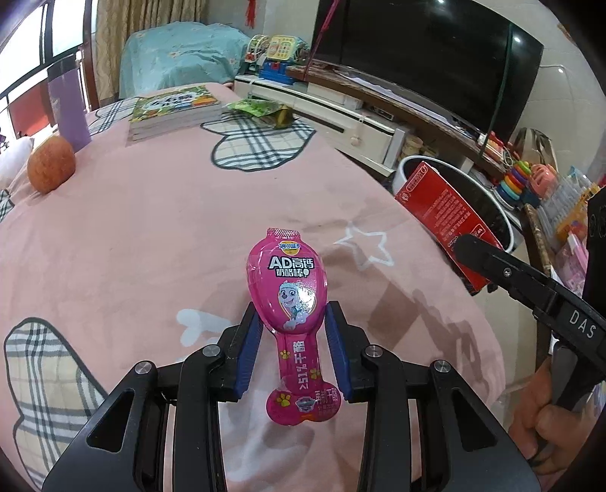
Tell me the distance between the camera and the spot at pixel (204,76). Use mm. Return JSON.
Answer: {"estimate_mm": 1173}
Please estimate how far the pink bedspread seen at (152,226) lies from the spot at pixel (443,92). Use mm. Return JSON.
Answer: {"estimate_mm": 1287}
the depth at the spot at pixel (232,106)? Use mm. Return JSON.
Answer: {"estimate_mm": 325}
